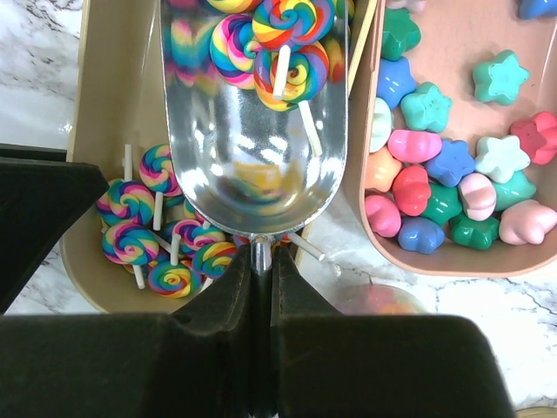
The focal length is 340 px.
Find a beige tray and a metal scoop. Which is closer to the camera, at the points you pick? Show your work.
Beige tray: at (465, 32), depth ≈ 15.8 cm
Metal scoop: at (248, 170), depth ≈ 12.3 cm
Depths: 12.3 < 15.8
Closer to the camera: metal scoop
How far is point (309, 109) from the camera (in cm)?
11.9
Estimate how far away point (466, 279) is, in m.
0.197
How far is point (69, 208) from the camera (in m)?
0.133
